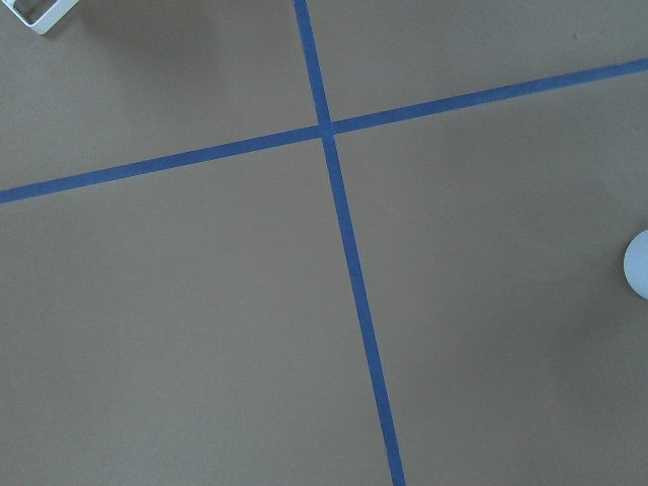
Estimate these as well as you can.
Euclidean distance point (359, 175) to point (387, 430) (centimeters)	20.1
Euclidean distance point (558, 360) to point (622, 212) (centimeters)	12.7
Euclidean distance point (143, 463) to point (214, 375) (centimeters)	9.0
depth of point (387, 430) (centimeters)	36.9
